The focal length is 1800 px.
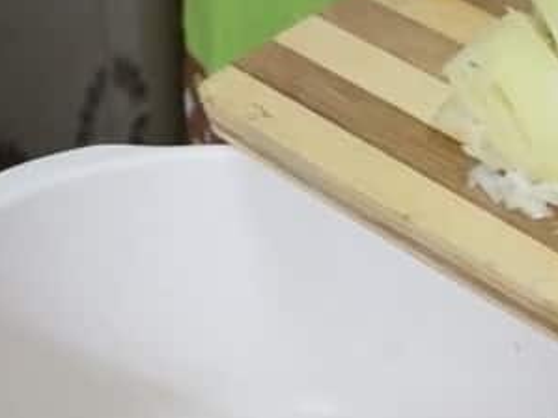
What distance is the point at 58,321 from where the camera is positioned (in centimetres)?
68

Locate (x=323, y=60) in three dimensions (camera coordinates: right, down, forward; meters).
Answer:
(0.02, -0.06, 0.67)

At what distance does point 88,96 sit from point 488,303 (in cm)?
90

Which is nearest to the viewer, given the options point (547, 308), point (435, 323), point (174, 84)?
point (547, 308)

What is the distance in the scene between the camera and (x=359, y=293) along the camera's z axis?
2.23ft

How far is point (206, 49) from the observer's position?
1014mm

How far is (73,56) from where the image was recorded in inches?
56.6

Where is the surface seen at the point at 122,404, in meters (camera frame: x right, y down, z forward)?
(-0.06, 0.08, 0.70)

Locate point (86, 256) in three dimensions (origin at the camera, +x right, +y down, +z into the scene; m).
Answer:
(-0.07, 0.02, 0.69)

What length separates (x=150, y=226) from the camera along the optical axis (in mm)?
692

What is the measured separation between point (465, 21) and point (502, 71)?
82 millimetres

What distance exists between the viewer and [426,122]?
0.64 metres

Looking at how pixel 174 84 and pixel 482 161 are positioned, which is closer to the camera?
pixel 482 161

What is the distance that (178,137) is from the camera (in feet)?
5.11

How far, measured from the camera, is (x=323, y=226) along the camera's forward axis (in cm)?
68

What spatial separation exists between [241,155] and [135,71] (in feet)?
2.75

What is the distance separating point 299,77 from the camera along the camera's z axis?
26.2 inches

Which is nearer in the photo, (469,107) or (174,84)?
(469,107)

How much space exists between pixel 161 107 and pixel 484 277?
0.99 metres

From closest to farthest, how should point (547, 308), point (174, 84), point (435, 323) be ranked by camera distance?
point (547, 308), point (435, 323), point (174, 84)

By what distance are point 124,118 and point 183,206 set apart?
0.83 meters

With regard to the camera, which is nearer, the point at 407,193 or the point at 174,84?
the point at 407,193
